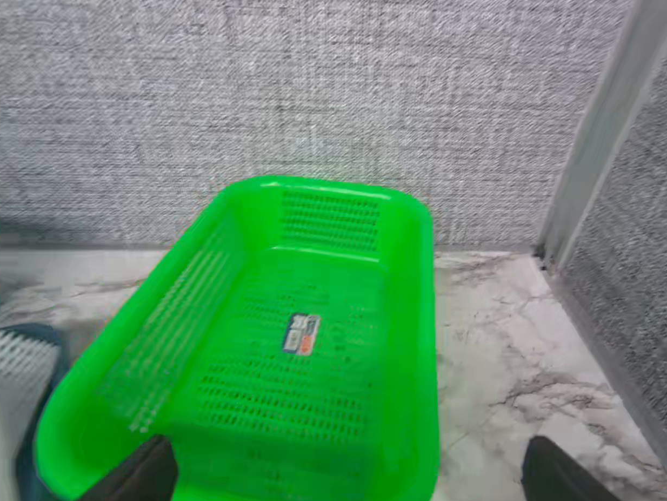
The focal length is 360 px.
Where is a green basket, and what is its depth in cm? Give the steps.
Position in the image: (412, 360)
Edge pixels: (114, 317), (437, 393)
Apparent span = sqrt((437 - 114)^2 + (393 - 317)^2) = 332 px
True span: about 26.3 cm
Distance = focal length * true span / apparent span = 360 * 26.3 / 332 = 28.5 cm
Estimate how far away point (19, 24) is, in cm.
38.8
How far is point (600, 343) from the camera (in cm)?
47.6
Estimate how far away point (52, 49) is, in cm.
40.3
